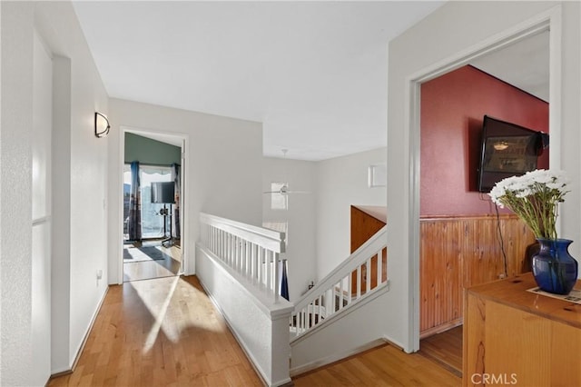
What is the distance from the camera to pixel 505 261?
2.74 meters

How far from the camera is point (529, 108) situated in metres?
2.96

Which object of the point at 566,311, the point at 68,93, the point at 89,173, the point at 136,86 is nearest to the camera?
the point at 566,311

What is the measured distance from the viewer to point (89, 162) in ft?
7.41

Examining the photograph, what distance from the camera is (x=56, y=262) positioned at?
1646 millimetres

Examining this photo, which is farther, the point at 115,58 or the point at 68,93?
the point at 115,58

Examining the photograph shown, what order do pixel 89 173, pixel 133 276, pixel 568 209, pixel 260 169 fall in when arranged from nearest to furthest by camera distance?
pixel 568 209, pixel 89 173, pixel 133 276, pixel 260 169

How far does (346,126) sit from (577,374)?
420 cm

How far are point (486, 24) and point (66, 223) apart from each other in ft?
8.92

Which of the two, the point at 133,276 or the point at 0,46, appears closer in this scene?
the point at 0,46

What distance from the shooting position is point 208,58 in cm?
243

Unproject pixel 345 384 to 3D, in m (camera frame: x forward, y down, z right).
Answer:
(1.66, 1.15, 0.33)

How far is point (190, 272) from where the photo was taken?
373 cm

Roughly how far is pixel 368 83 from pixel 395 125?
39.1 inches

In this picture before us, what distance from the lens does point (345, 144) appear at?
6051mm

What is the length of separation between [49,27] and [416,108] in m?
2.25

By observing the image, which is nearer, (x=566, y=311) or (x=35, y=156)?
(x=566, y=311)

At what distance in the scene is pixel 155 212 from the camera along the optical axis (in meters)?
6.74

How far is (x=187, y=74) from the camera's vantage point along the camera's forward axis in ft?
8.96

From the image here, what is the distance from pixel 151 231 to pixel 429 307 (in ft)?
20.8

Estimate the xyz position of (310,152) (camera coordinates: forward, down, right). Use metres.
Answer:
(7.03, -1.05, 0.52)

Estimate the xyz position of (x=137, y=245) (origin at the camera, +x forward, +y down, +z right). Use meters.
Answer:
(5.87, 1.11, -3.25)

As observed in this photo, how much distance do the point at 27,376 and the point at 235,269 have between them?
1548 millimetres
